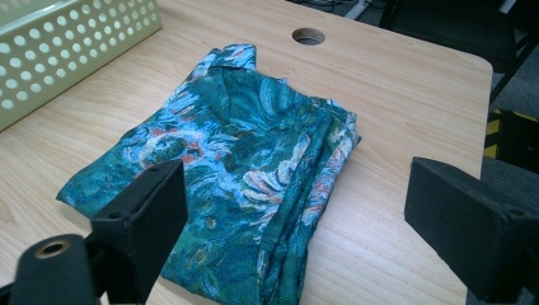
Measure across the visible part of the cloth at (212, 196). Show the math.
Physical size ~ 19.5 cm
Endpoints: (161, 272), (287, 86)
Size in the image = sqrt((287 - 161)**2 + (272 - 86)**2) = 225 px
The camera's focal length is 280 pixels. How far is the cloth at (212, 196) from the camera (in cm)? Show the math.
Depth = focal length * physical size / size in the image = 280 * 19.5 / 225 = 24.3 cm
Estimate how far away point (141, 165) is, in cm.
24.1
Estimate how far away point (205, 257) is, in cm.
19.5
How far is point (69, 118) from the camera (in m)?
0.298
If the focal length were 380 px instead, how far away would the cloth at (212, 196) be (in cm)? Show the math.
Depth = focal length * physical size / size in the image = 380 * 19.5 / 225 = 32.9 cm
